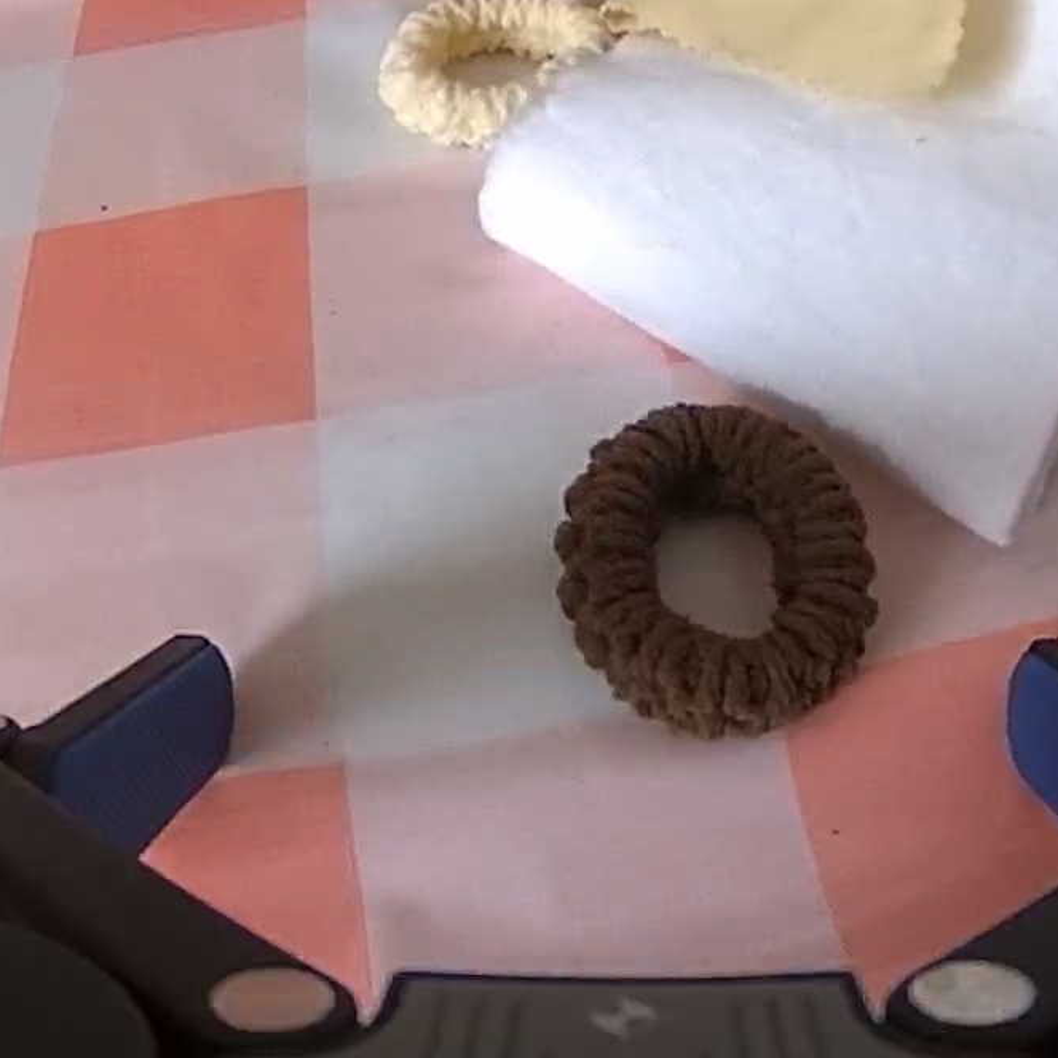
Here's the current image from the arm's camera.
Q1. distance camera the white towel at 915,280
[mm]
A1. 155 mm.

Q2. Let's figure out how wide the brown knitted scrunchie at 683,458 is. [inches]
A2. 1.6 in.

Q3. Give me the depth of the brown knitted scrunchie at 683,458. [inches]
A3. 6.2 in.

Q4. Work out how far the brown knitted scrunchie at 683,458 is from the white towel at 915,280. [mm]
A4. 39 mm.

